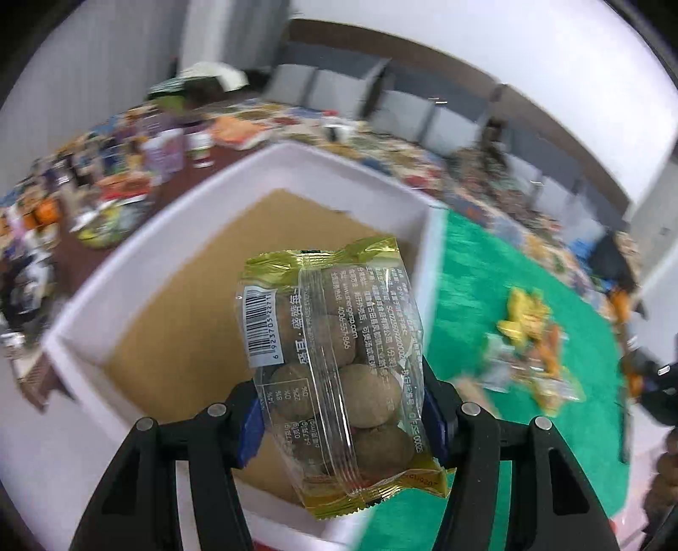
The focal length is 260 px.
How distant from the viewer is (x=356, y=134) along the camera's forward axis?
100.4 cm

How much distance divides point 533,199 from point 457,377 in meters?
1.29

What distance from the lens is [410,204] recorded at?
1.348ft

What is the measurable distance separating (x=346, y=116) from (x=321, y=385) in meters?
1.38

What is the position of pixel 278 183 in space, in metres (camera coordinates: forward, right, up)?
(0.455, -0.122, 0.204)

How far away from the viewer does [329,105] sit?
1082 millimetres

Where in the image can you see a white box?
[85,297]

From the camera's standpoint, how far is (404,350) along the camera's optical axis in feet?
0.28

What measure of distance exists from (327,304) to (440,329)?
0.33 metres

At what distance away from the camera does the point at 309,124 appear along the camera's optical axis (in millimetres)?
976

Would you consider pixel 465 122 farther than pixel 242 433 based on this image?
Yes

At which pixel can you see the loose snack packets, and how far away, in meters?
(530, 352), 0.373 meters

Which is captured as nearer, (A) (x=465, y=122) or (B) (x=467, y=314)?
(B) (x=467, y=314)

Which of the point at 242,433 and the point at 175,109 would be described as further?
the point at 175,109

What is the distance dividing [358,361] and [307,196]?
1.424 ft

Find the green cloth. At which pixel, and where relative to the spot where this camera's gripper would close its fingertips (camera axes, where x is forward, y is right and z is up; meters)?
(466, 297), offset (0.310, 0.227, 0.024)

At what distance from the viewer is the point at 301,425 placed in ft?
0.26

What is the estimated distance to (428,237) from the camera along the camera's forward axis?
1.137ft

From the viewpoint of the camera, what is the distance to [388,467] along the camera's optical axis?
0.07m

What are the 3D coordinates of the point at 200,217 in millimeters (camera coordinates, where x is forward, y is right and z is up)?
(297, -187, 97)
